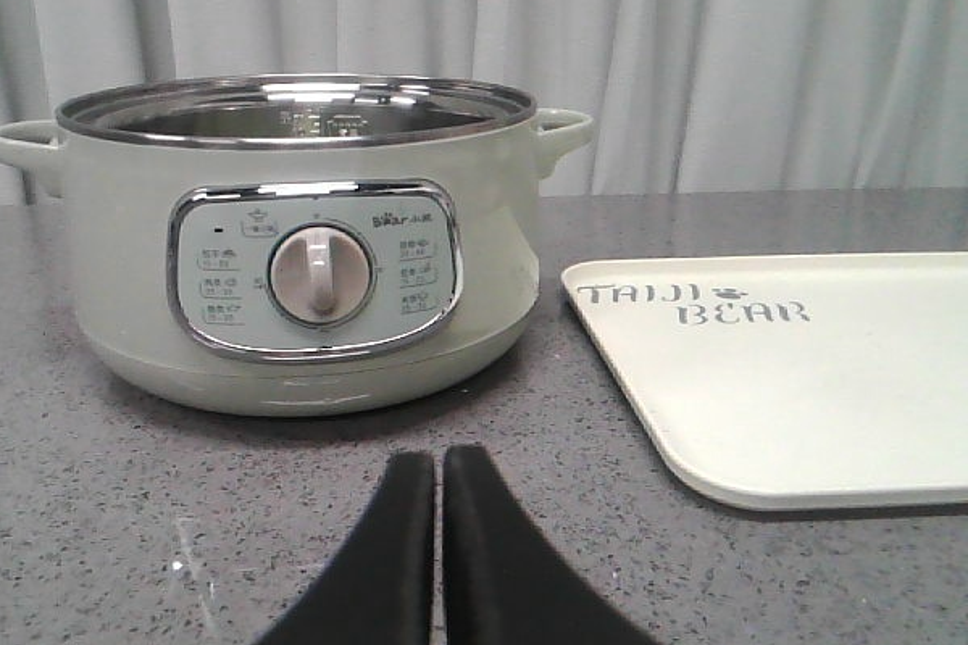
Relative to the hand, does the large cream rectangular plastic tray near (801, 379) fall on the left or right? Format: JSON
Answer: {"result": "right"}
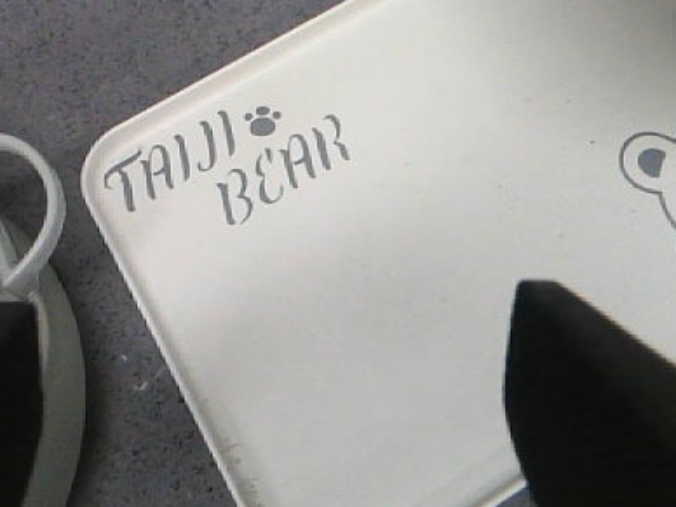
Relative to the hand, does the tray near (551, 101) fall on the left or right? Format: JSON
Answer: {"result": "right"}
